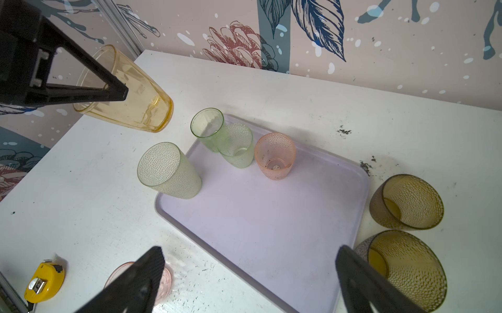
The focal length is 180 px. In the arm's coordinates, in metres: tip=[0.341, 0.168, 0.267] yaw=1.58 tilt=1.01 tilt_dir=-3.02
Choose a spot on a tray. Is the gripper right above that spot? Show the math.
Tray: pixel (274, 228)
Going straight down, the gripper lands at: (273, 261)
Error right in the image ~ 0.005 m
Error up in the image ~ 0.049 m
Image right, in the arm's axes = (cos(yaw), sin(yaw)) = (cos(1.58), sin(1.58)) = (-0.009, 1.000)
Image up, in the arm's axes = (-sin(yaw), cos(yaw)) = (-1.000, -0.009)
Move = error right * image right + error up * image up = 0.005 * (-0.009, 1.000) + 0.049 * (-1.000, -0.009) = (-0.049, 0.005) m
Target = tip + move = (0.341, 0.168) + (-0.049, 0.005) = (0.292, 0.173) m
Length of the move = sqrt((-0.049)**2 + 0.005**2) = 0.049 m
Lined up (within 0.02 m)? 0.049 >= 0.02, so no
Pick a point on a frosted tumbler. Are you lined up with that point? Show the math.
Frosted tumbler: pixel (155, 174)
Going straight down, the gripper lands at: (273, 261)
Error right in the image ~ -0.212 m
Error up in the image ~ 0.138 m
Image right, in the arm's axes = (cos(yaw), sin(yaw)) = (cos(1.58), sin(1.58)) = (-0.009, 1.000)
Image up, in the arm's axes = (-sin(yaw), cos(yaw)) = (-1.000, -0.009)
Move = error right * image right + error up * image up = -0.212 * (-0.009, 1.000) + 0.138 * (-1.000, -0.009) = (-0.136, -0.213) m
Target = tip + move = (0.341, 0.168) + (-0.136, -0.213) = (0.205, -0.045) m
Length of the move = sqrt((-0.136)**2 + (-0.213)**2) = 0.253 m
Lined up (within 0.02 m)? 0.253 >= 0.02, so no
